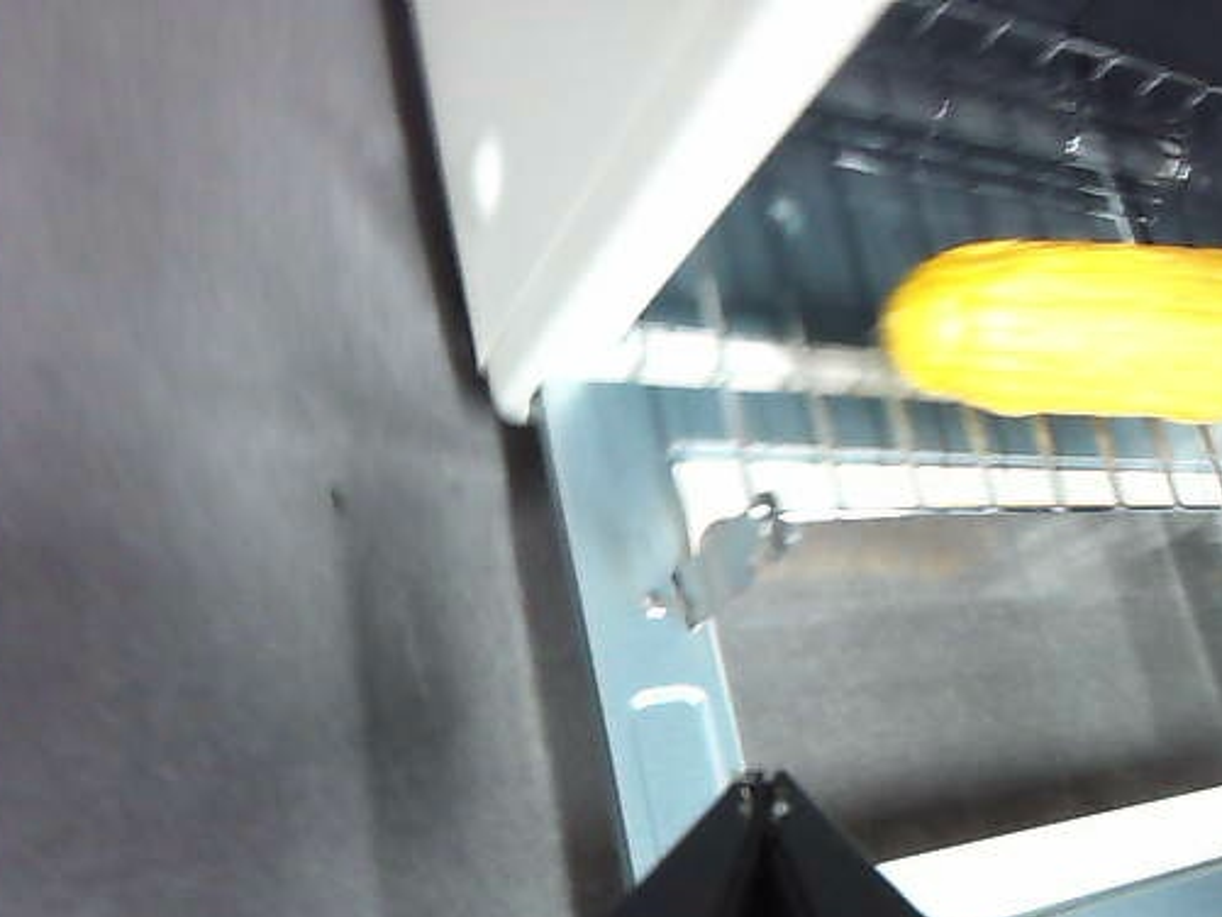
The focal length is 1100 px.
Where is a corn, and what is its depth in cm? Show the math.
Position in the image: (1013, 328)
Opposite edges: (1097, 412), (1104, 241)
Size in the image = √((1104 − 1097)² + (412 − 241)²) = 171 px
Physical size ≈ 4.3 cm
Distance = focal length × physical size ÷ size in the image = 1100 × 4.3 ÷ 171 = 27.7 cm
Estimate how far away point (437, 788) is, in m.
0.245
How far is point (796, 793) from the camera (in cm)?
12.3
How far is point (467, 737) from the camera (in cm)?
25.3
